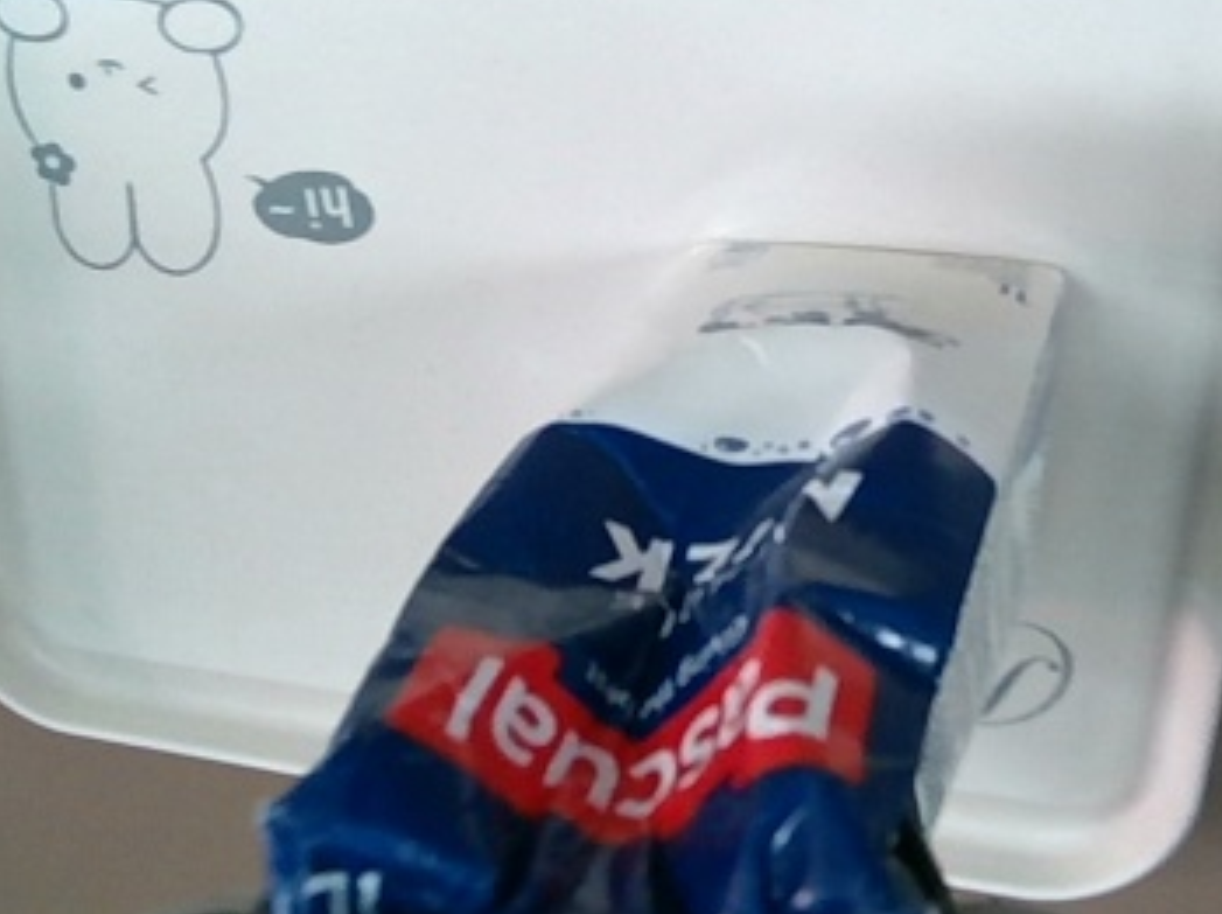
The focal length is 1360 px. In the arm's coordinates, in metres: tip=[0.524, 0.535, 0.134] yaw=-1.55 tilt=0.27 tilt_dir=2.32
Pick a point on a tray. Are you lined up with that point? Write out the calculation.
Tray: pixel (292, 148)
Where the gripper would land: (799, 441)
Gap right in the image ~ -0.111 m
Gap up in the image ~ 0.061 m
Image right, in the arm's axes = (cos(yaw), sin(yaw)) = (cos(-1.55), sin(-1.55)) = (0.021, -1.000)
Image up, in the arm's axes = (-sin(yaw), cos(yaw)) = (1.000, 0.021)
Move = gap right * image right + gap up * image up = -0.111 * (0.021, -1.000) + 0.061 * (1.000, 0.021) = (0.059, 0.112) m
Goal = tip + move = (0.524, 0.535) + (0.059, 0.112) = (0.583, 0.647) m
Length of the move = sqrt(0.059**2 + 0.112**2) = 0.127 m
Lined up (within 0.02 m)? 0.127 >= 0.02, so no
